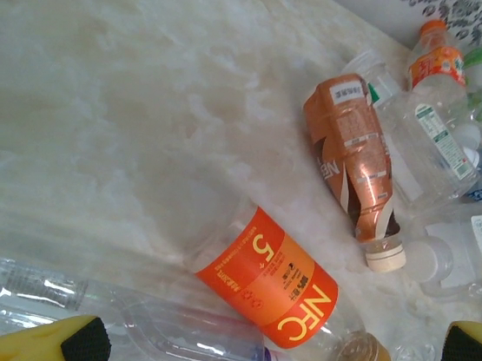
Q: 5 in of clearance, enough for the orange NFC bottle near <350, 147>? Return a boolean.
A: true
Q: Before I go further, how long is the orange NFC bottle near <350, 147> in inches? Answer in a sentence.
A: I'd put the orange NFC bottle near <350, 147> at 6.4 in.
